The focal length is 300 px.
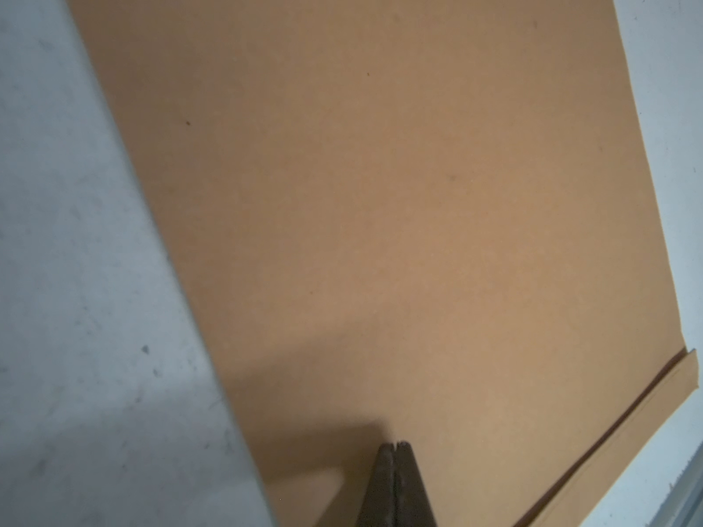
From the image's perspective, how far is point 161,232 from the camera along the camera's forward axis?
77mm

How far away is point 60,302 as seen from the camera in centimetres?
7.1

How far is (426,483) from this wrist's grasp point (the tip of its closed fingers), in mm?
25

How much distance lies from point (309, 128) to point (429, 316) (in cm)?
6.9

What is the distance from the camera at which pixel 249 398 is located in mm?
80

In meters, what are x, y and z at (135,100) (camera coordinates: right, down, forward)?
(-0.052, -0.037, 0.077)

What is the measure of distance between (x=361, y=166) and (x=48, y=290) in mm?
83

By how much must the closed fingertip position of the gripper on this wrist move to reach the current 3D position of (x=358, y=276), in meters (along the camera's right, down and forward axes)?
(-0.005, -0.051, 0.001)

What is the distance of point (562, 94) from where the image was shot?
141mm

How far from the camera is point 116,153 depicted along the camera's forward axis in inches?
3.06

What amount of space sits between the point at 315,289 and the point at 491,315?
0.07 metres

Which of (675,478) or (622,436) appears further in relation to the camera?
(675,478)

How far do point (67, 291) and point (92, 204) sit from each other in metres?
0.02

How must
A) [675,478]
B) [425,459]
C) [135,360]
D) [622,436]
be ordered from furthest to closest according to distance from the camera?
[675,478] → [622,436] → [425,459] → [135,360]

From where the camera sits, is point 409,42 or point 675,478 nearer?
point 409,42

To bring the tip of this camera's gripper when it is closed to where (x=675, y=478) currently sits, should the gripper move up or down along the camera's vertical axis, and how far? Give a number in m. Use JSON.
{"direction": "down", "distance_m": 0.071}

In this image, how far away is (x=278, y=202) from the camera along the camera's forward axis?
0.09m

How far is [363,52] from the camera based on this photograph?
0.10 meters

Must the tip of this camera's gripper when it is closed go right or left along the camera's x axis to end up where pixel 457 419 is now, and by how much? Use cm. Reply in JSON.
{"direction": "right", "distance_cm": 3.1}

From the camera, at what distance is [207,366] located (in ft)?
0.26

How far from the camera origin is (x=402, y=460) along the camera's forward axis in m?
0.08

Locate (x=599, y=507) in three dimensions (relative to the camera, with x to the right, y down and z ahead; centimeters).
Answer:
(12.2, 11.3, 13.0)

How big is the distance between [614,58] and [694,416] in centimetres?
22.3

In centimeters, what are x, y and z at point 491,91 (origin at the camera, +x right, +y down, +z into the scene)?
(5.9, -6.7, 12.2)

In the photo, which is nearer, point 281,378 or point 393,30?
point 281,378

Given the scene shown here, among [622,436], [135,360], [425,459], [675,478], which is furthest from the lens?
[675,478]

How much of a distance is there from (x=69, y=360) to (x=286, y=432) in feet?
0.17
